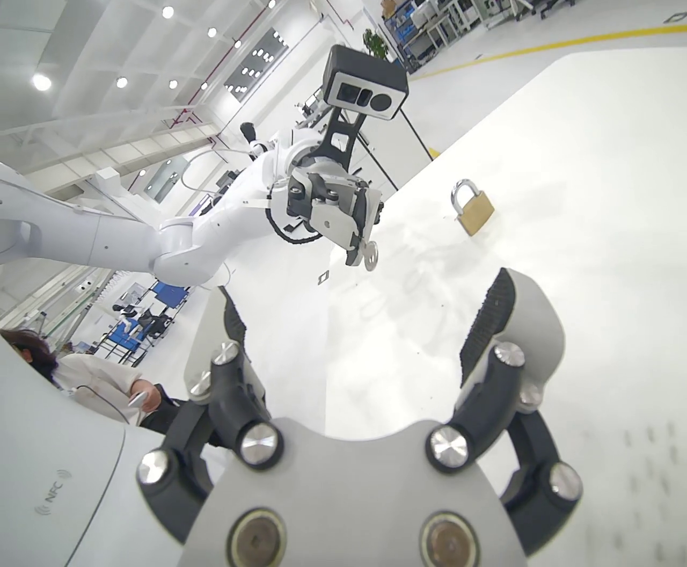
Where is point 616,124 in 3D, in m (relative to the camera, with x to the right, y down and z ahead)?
(0.307, -0.168, 0.263)

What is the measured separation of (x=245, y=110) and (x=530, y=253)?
6587 millimetres

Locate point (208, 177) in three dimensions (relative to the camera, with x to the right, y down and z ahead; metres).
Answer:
(-2.976, -2.035, 5.382)

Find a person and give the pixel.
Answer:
(80,371)

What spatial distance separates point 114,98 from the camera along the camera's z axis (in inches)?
152.03

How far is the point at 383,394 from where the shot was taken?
10.33 inches

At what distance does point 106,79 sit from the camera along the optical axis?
3.42 meters

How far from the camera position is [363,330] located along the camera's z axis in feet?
1.15

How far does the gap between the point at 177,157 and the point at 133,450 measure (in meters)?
6.45

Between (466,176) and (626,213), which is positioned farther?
(466,176)

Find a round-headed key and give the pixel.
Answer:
(368, 257)

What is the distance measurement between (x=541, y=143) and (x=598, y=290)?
25.9 centimetres

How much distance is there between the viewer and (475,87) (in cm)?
261.3

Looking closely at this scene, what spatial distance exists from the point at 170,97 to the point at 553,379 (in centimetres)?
710.5

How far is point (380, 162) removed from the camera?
6.565 feet

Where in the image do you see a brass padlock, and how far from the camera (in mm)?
[473,212], 309 mm

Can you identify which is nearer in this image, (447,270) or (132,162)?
(447,270)

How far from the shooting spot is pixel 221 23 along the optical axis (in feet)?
14.43

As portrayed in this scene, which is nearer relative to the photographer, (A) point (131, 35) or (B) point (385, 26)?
(A) point (131, 35)

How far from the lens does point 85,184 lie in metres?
4.05
